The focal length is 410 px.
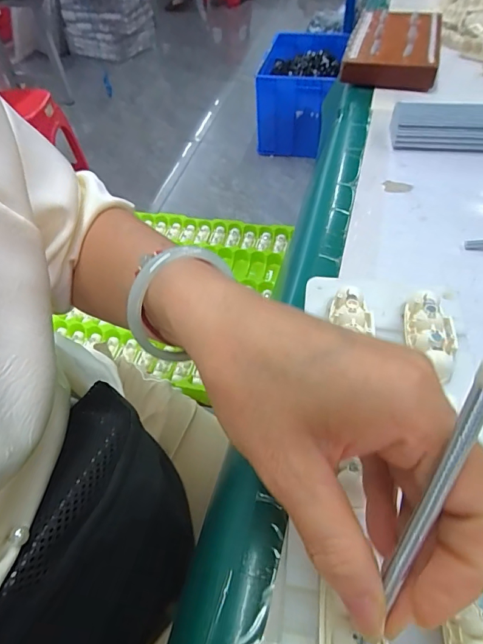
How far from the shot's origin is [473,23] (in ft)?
2.076

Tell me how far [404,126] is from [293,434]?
0.411 m

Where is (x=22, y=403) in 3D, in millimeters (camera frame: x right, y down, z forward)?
(-119, 44, 224)

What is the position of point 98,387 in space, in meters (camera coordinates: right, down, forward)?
(-0.114, 0.053, 0.331)

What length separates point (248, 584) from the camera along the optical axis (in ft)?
0.614

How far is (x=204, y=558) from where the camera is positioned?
0.330 metres

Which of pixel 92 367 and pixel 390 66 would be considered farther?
pixel 390 66

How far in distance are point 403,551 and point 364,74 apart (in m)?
0.562

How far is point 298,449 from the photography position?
128 millimetres

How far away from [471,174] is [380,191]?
0.301ft

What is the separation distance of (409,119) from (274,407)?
416 mm

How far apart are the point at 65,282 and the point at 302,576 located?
0.704ft

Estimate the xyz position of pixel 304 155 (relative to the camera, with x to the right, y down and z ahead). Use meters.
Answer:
(0.325, -0.850, 2.125)

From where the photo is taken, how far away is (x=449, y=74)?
58.6cm

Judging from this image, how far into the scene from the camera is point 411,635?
156 millimetres

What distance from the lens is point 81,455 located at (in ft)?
0.889

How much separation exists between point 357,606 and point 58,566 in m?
0.177

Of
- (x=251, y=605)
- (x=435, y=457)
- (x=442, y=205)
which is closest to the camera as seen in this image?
(x=435, y=457)

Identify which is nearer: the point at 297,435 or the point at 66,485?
the point at 297,435

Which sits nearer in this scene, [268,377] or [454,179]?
[268,377]

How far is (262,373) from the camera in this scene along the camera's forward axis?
0.131 meters

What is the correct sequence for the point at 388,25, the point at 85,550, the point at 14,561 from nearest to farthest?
the point at 14,561 < the point at 85,550 < the point at 388,25

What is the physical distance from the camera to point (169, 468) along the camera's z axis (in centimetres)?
34.7
